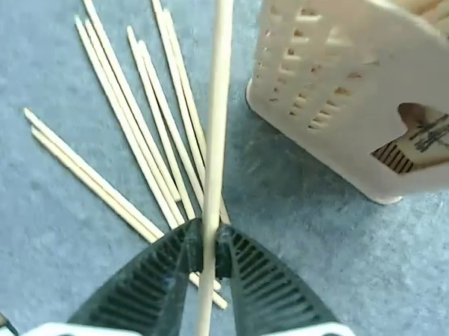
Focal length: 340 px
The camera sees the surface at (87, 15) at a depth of 0.273 metres.
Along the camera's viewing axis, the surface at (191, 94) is 0.262 metres out.
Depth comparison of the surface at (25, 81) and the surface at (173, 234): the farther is the surface at (25, 81).
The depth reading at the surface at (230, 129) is 0.260 metres.
